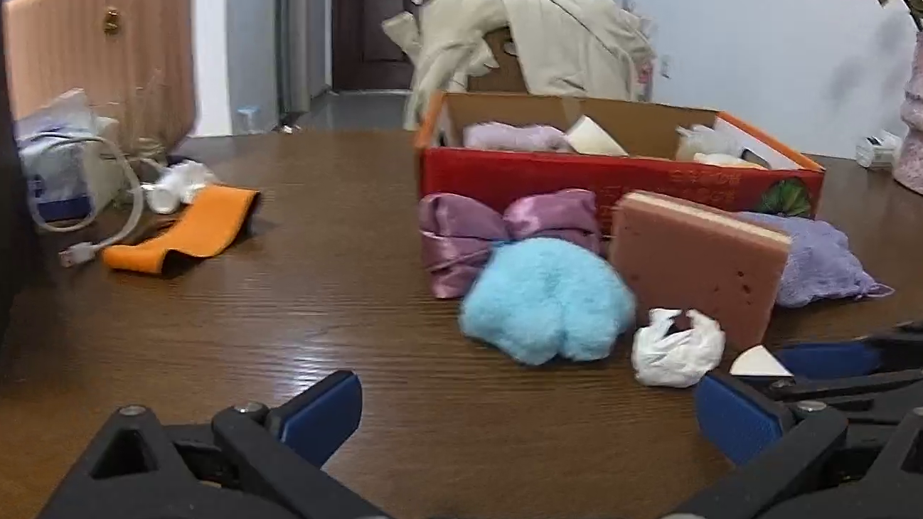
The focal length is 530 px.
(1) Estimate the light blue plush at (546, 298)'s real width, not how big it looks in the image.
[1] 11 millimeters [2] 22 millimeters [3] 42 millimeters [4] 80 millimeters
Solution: 4
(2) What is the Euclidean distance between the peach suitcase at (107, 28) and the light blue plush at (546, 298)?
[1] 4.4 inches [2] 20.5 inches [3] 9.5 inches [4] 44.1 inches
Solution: 2
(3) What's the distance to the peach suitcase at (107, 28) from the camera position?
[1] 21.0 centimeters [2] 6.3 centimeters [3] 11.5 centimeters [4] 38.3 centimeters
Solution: 4
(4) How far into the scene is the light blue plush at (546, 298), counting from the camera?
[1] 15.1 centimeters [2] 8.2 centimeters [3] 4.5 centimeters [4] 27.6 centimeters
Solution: 4
